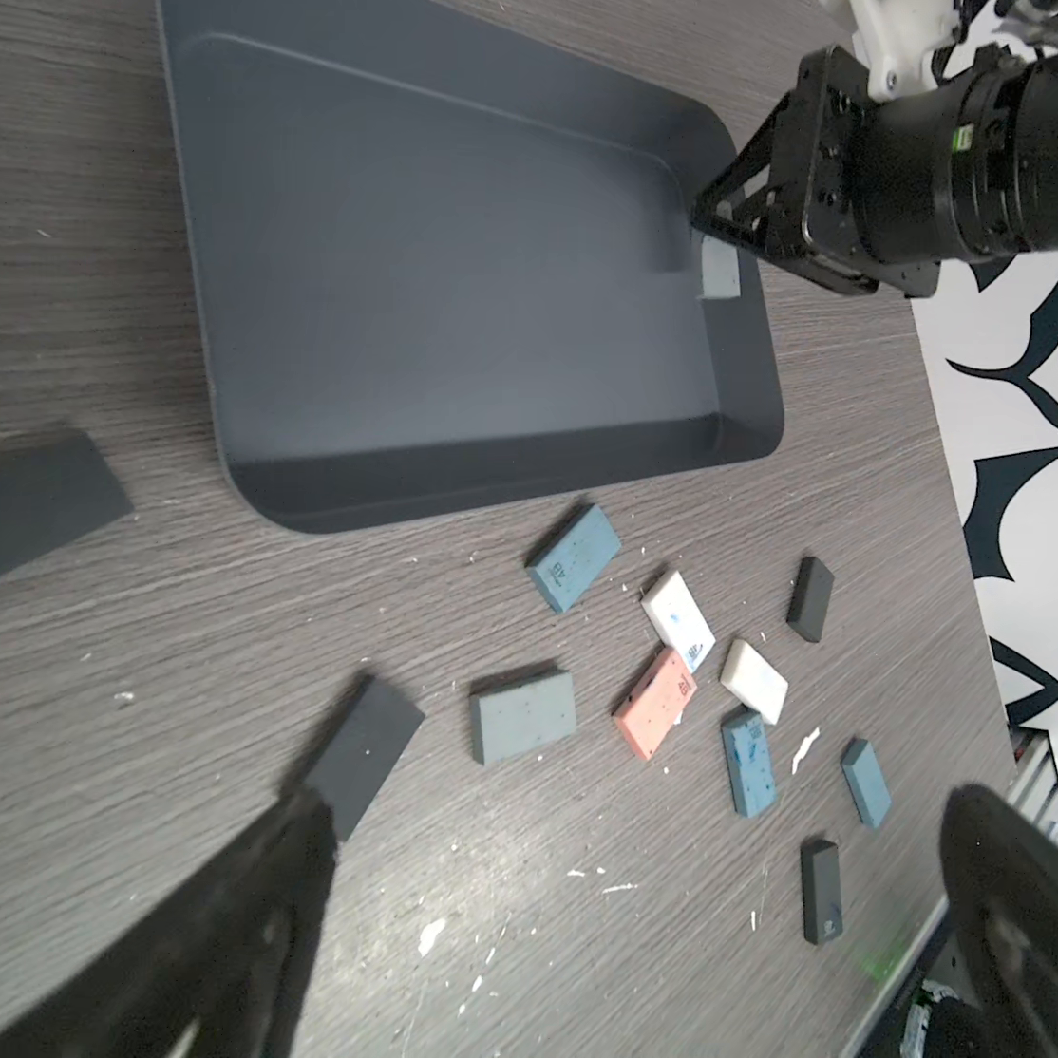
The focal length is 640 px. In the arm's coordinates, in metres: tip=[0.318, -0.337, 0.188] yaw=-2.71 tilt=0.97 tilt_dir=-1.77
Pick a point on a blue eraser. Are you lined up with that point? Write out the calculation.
Blue eraser: pixel (580, 553)
Going straight down, the gripper lands at: (304, 728)
Gap right in the picture ≈ 0.108 m
Gap up in the picture ≈ 0.065 m
Picture right, in the arm's axes = (cos(yaw), sin(yaw)) = (cos(-2.71), sin(-2.71)) = (-0.908, -0.418)
Picture up, in the arm's axes = (-sin(yaw), cos(yaw)) = (0.418, -0.908)
Move = gap right * picture right + gap up * picture up = 0.108 * (-0.908, -0.418) + 0.065 * (0.418, -0.908) = (-0.071, -0.104) m
New position = tip + move = (0.318, -0.337) + (-0.071, -0.104) = (0.247, -0.441) m
Length of the move = sqrt((-0.071)^2 + (-0.104)^2) = 0.126 m
Lined up (within 0.02 m)? 0.126 >= 0.02, so no
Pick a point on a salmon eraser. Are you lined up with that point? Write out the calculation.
Salmon eraser: pixel (650, 711)
Going straight down, the gripper lands at: (304, 728)
Gap right in the picture ≈ 0.154 m
Gap up in the picture ≈ -0.003 m
Picture right, in the arm's axes = (cos(yaw), sin(yaw)) = (cos(-2.71), sin(-2.71)) = (-0.908, -0.418)
Picture up, in the arm's axes = (-sin(yaw), cos(yaw)) = (0.418, -0.908)
Move = gap right * picture right + gap up * picture up = 0.154 * (-0.908, -0.418) + (-0.003) * (0.418, -0.908) = (-0.141, -0.062) m
New position = tip + move = (0.318, -0.337) + (-0.141, -0.062) = (0.177, -0.399) m
Length of the move = sqrt((-0.141)^2 + (-0.062)^2) = 0.154 m
Lined up (within 0.02 m)? 0.154 >= 0.02, so no
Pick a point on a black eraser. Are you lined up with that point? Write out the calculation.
Black eraser: pixel (808, 609)
Going straight down, the gripper lands at: (304, 728)
Gap right in the picture ≈ 0.291 m
Gap up in the picture ≈ 0.048 m
Picture right, in the arm's axes = (cos(yaw), sin(yaw)) = (cos(-2.71), sin(-2.71)) = (-0.908, -0.418)
Picture up, in the arm's axes = (-sin(yaw), cos(yaw)) = (0.418, -0.908)
Move = gap right * picture right + gap up * picture up = 0.291 * (-0.908, -0.418) + 0.048 * (0.418, -0.908) = (-0.244, -0.165) m
New position = tip + move = (0.318, -0.337) + (-0.244, -0.165) = (0.074, -0.502) m
Length of the move = sqrt((-0.244)^2 + (-0.165)^2) = 0.295 m
Lined up (within 0.02 m)? 0.295 >= 0.02, so no
